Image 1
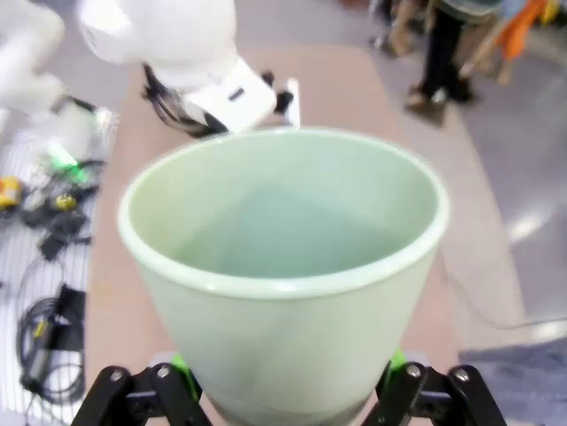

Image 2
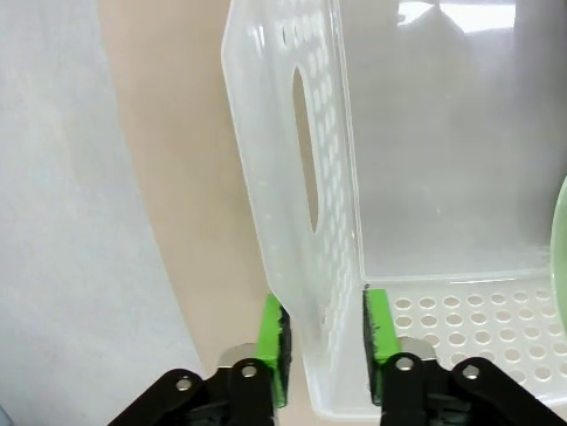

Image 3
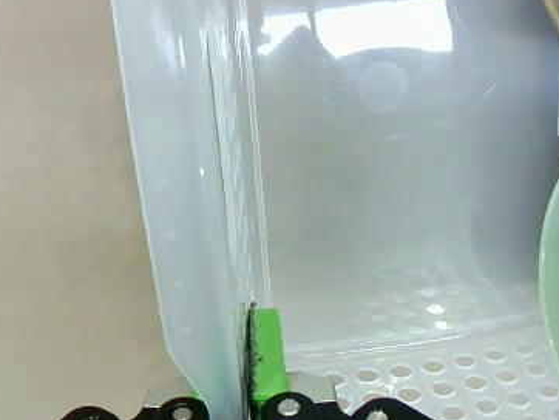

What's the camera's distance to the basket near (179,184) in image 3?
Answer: 0.09 m
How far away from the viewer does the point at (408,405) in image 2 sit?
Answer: 0.09 m
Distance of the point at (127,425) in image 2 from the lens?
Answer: 0.08 m
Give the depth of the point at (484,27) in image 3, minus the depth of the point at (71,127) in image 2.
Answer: -1.03 m
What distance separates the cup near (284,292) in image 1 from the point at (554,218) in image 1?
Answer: 2.31 m
